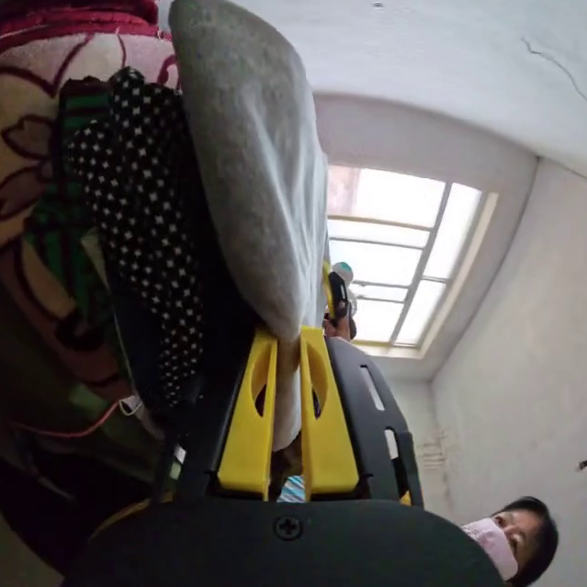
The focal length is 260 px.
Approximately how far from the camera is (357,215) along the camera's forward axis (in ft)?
10.745

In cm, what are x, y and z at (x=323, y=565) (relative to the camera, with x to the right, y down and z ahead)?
(0.7, 5.3, 3.3)

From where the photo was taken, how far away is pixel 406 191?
2988mm

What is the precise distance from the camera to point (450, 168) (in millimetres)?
2558

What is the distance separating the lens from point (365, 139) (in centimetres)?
248.9

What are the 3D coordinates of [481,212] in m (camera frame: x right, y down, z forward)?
(2.563, -1.192, 2.976)

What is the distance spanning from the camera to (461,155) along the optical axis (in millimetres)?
2427

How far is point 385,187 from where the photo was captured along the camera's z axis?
3000 mm

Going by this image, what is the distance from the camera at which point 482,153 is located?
7.696 ft

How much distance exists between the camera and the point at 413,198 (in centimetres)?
303.6

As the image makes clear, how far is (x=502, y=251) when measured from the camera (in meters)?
3.082
